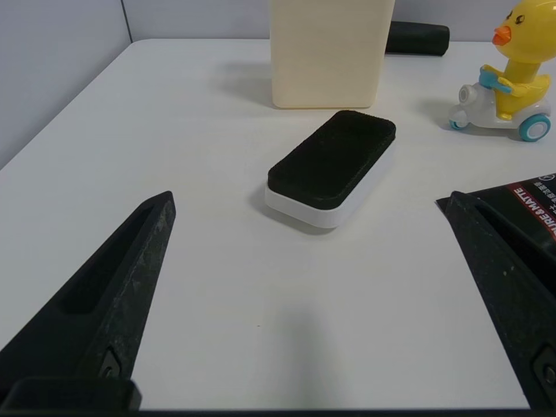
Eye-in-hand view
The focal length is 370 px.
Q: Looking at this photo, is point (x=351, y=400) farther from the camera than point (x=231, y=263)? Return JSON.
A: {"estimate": false}
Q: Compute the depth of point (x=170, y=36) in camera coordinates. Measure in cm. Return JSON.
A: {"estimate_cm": 60.2}
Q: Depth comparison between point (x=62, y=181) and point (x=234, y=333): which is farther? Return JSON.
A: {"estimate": "point (x=62, y=181)"}
